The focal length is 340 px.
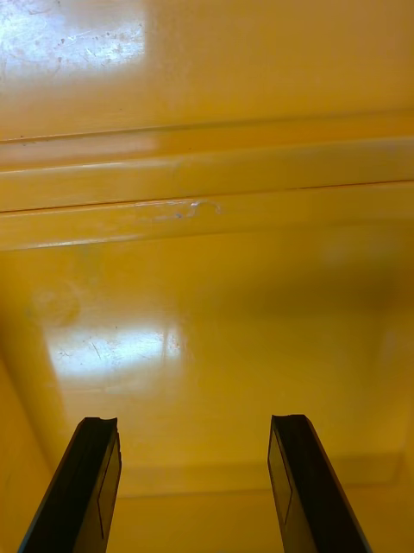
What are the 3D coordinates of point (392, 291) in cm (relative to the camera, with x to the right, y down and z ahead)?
(12.2, 1.5, 21.2)

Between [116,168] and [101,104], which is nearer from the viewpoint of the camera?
[116,168]

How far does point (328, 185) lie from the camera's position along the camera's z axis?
0.118 meters

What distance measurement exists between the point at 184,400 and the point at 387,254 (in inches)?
6.74

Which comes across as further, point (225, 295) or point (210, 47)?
point (225, 295)

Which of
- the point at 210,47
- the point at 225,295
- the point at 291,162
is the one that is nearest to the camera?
the point at 291,162

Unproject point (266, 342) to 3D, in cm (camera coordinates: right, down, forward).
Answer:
(4.6, 5.0, 22.9)

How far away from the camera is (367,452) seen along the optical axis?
27.8cm

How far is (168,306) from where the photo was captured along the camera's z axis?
0.216 m

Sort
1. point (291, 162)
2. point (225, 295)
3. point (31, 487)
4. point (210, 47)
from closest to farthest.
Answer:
point (291, 162) < point (210, 47) < point (225, 295) < point (31, 487)

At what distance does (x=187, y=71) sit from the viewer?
0.160 metres

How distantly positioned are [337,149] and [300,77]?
7.0 cm

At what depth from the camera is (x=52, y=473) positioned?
0.291 meters

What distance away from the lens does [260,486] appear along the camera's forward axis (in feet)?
0.980

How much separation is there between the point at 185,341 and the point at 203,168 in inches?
5.54

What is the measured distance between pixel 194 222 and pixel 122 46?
0.320ft

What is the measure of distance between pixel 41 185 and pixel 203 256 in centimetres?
10.3

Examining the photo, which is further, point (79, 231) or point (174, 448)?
point (174, 448)

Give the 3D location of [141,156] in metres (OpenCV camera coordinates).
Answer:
(-0.020, -0.039, 0.117)

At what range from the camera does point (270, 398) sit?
0.827 ft

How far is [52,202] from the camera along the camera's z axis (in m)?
0.121

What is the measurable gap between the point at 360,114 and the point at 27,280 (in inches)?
8.22

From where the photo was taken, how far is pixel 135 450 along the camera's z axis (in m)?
0.278
